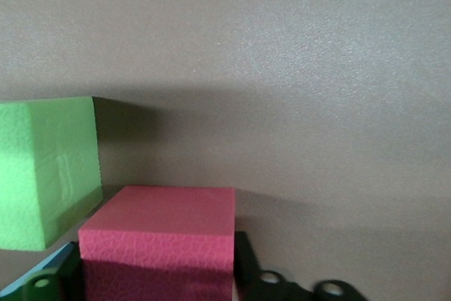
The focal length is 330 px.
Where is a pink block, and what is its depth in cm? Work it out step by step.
Location: (157, 245)
Edge pixels: (81, 256), (232, 256)
Size in pixels = 232 - 81 = 151 px
True size ~ 5.8 cm
Distance from the camera = focal length * true size / size in pixels = 330 * 5.8 / 151 = 12.7 cm
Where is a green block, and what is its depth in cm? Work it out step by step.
Location: (8, 172)
Edge pixels: (4, 103), (11, 248)
Size in pixels = sqrt((11 - 4)**2 + (248 - 103)**2) = 145 px
True size ~ 5.7 cm
Distance from the camera = focal length * true size / size in pixels = 330 * 5.7 / 145 = 13.0 cm
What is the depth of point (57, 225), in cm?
13.7
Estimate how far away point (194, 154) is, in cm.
17.3
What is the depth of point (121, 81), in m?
0.174
